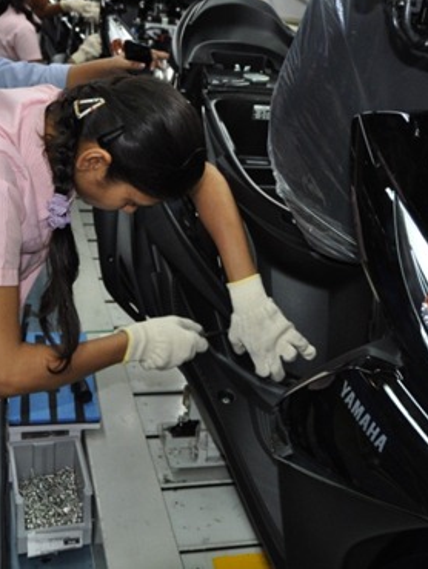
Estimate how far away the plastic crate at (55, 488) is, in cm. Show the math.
Edge pixels: (49, 436), (49, 555)
Physical span ≈ 32.5 cm
Apparent span = 555 - 436 = 119 px
Focal length ≈ 780 px
Depth = focal length · physical span / apparent span = 780 · 32.5 / 119 = 213.0 cm
